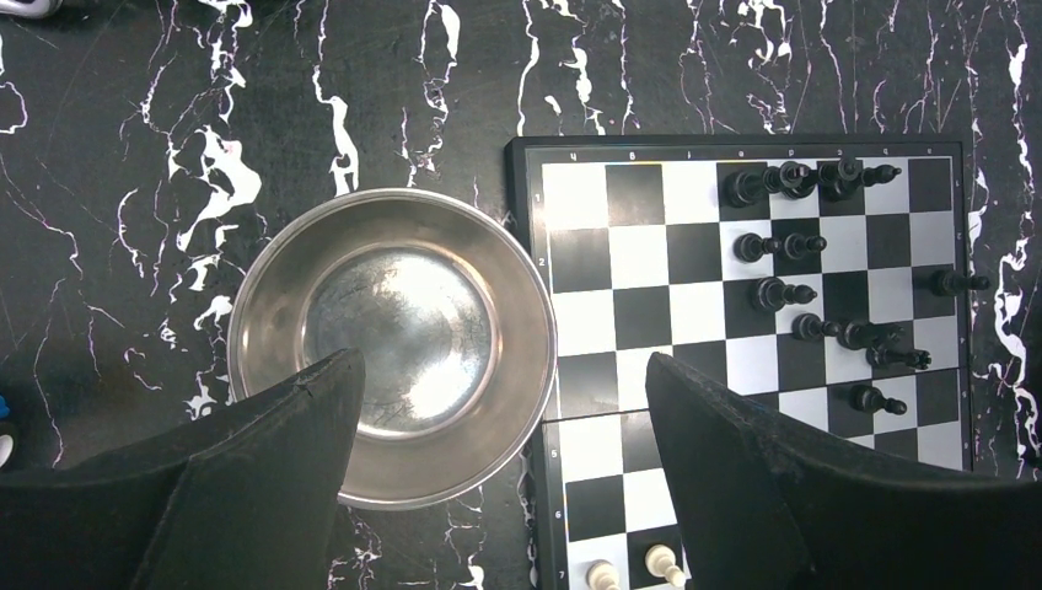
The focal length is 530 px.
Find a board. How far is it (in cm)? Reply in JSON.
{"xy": [627, 232], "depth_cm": 27.3}
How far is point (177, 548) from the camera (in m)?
0.067
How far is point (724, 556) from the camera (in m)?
0.096
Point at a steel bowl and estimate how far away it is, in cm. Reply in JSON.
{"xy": [396, 277], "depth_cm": 26.1}
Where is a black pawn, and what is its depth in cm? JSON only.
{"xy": [870, 400], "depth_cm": 30.0}
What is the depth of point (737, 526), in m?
0.091
